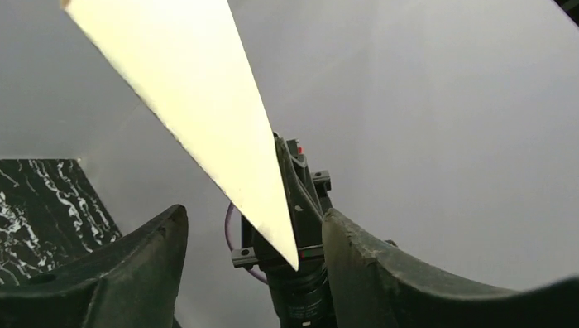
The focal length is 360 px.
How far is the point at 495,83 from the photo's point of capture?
2.277ft

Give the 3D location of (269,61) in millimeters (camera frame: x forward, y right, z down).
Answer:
(782, -46, -222)

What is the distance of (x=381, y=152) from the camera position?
73.9 cm

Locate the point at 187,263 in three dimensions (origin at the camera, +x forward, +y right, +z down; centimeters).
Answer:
(82.7, -24.3, 23.7)

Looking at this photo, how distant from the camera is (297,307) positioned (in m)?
0.31

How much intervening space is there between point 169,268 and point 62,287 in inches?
1.96

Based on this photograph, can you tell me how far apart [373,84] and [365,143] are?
4.75 inches

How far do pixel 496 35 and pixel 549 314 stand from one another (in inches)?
30.90

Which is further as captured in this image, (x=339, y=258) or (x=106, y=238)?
(x=106, y=238)

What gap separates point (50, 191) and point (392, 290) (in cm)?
81.9

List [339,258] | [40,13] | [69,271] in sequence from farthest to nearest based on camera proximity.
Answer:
[40,13], [339,258], [69,271]

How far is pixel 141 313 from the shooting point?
8.5 centimetres

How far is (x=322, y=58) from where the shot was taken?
761 mm

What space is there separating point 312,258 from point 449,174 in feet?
1.81

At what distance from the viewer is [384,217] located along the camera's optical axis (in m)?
0.74

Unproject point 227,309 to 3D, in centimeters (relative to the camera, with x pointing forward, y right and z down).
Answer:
(81.0, -14.5, 33.6)

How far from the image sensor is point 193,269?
82.4cm

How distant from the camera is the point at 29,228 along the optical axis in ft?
1.99

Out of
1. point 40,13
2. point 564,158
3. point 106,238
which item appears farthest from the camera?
point 106,238

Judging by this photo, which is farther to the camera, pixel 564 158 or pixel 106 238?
pixel 106 238

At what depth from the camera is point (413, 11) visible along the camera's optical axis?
0.72 metres

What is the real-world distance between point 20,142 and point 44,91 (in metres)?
0.14

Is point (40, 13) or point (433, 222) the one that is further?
point (433, 222)
